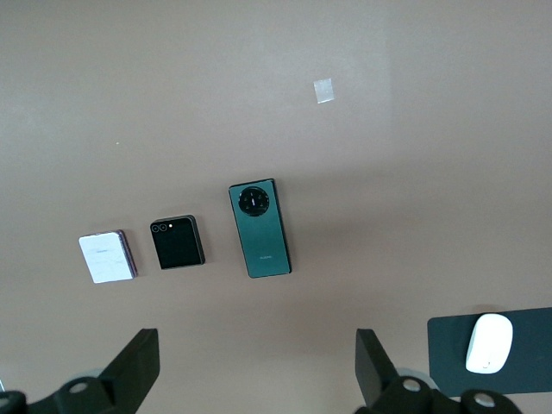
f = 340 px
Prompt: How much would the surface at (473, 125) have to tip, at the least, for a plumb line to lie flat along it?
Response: 90 degrees

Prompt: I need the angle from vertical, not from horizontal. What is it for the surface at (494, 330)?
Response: 81 degrees

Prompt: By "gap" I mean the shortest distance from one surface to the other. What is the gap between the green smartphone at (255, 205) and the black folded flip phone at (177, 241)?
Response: 2.5 in

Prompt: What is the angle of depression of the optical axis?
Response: 74 degrees

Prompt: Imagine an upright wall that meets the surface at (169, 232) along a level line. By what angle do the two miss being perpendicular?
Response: 1 degree

